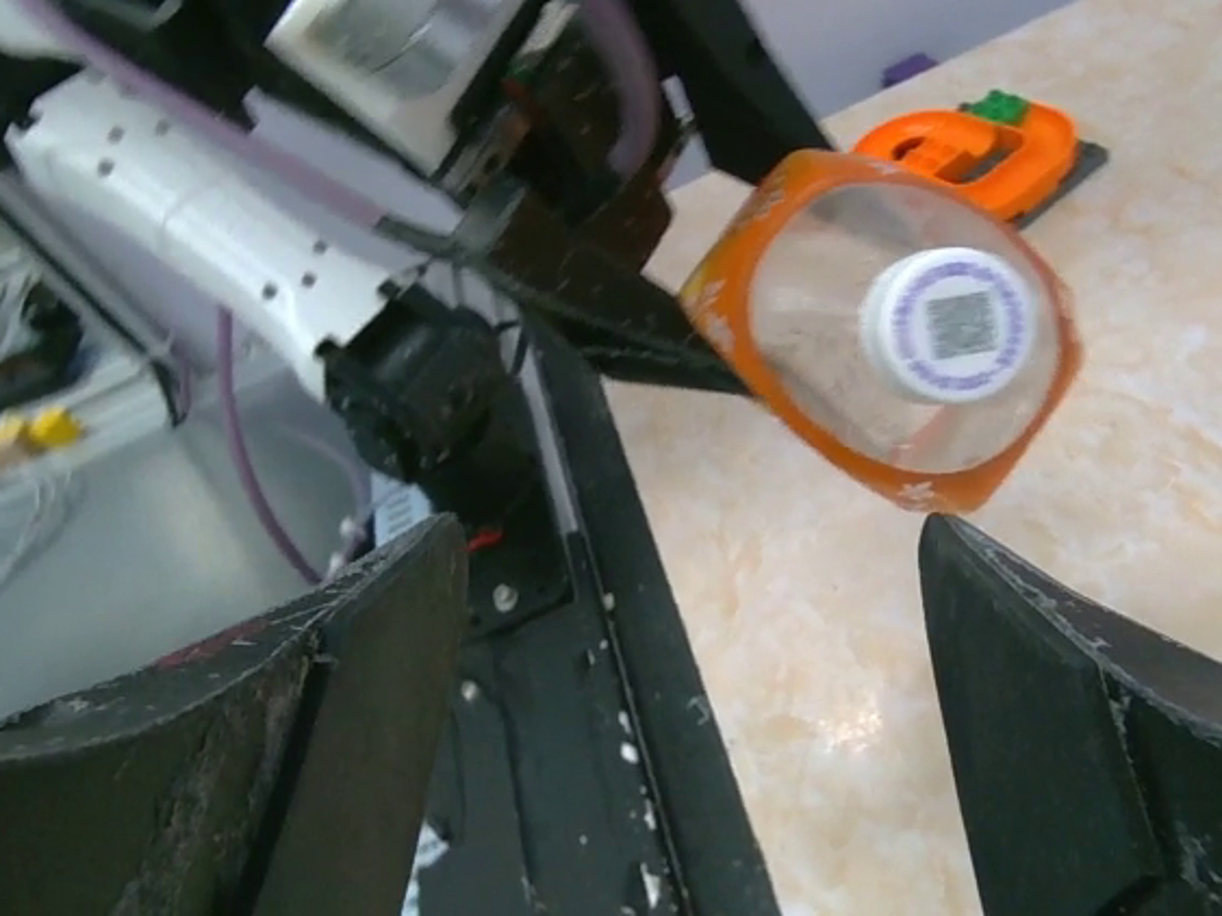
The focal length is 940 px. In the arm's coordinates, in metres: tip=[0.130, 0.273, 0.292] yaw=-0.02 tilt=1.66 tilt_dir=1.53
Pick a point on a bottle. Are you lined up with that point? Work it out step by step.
Bottle: pixel (875, 298)
Where the gripper would land if lowered straight down: below the image
Gap right in the image: about 0.034 m
Gap up in the image: about 0.048 m
Image right, in the arm's axes = (cos(yaw), sin(yaw)) = (cos(-0.02), sin(-0.02)) = (1.000, -0.020)
Image up, in the arm's axes = (-sin(yaw), cos(yaw)) = (0.020, 1.000)
Move = gap right * image right + gap up * image up = 0.034 * (1.000, -0.020) + 0.048 * (0.020, 1.000) = (0.035, 0.047) m
Target = tip + move = (0.130, 0.273) + (0.035, 0.047) = (0.165, 0.320) m
Distance to move = sqrt(0.035^2 + 0.047^2) = 0.059 m
Lined up (within 0.02 m)? 0.059 >= 0.02, so no
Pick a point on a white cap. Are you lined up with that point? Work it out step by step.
White cap: pixel (945, 309)
Where the gripper would land if lowered straight down: below the image
Gap right in the image: about 0.046 m
Gap up in the image: about 0.043 m
Image right, in the arm's axes = (cos(yaw), sin(yaw)) = (cos(-0.02), sin(-0.02)) = (1.000, -0.020)
Image up, in the arm's axes = (-sin(yaw), cos(yaw)) = (0.020, 1.000)
Move = gap right * image right + gap up * image up = 0.046 * (1.000, -0.020) + 0.043 * (0.020, 1.000) = (0.047, 0.042) m
Target = tip + move = (0.130, 0.273) + (0.047, 0.042) = (0.177, 0.315) m
Distance to move = sqrt(0.047^2 + 0.042^2) = 0.063 m
Lined up (within 0.02 m)? 0.063 >= 0.02, so no
